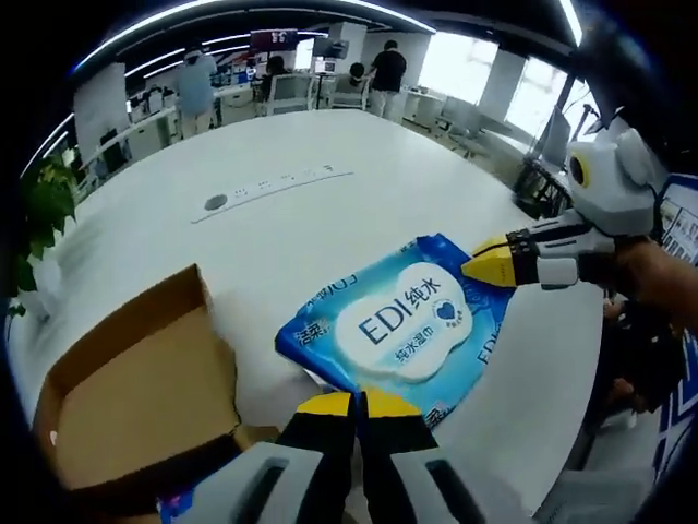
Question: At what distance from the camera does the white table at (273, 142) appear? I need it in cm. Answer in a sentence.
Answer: Seen from the camera, the white table at (273, 142) lies at a depth of 46.0cm.

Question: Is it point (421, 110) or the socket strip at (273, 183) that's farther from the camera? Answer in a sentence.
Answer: Between the socket strip at (273, 183) and point (421, 110), the one that lies farther from the camera is point (421, 110).

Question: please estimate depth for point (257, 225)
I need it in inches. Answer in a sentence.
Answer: The distance from the camera to point (257, 225) is 10.8in.

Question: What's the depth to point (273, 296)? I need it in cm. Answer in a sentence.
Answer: In this image, the depth of point (273, 296) is roughly 21.7cm.

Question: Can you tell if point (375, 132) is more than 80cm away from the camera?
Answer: No.

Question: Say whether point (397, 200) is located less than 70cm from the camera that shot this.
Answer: Yes.

